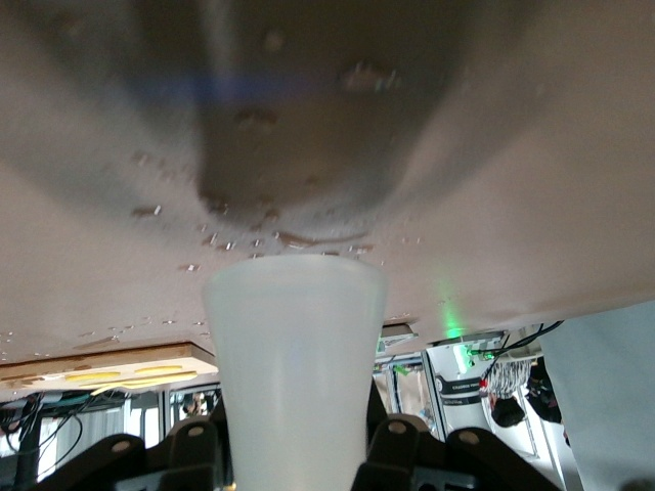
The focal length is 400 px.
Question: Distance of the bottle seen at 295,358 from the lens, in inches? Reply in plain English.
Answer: Looking through the camera, the bottle seen at 295,358 is about 4.5 inches away.

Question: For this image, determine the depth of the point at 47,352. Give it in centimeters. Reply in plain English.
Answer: The distance between the lens and the point at 47,352 is 37.7 centimeters.

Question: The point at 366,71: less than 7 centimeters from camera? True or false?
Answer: False.

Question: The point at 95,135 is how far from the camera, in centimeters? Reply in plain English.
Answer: The estimated depth of the point at 95,135 from the camera is 9.4 centimeters.

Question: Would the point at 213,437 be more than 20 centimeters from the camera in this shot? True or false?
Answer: False.

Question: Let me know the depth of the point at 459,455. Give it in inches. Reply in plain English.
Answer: Looking through the camera, the point at 459,455 is about 4.0 inches away.

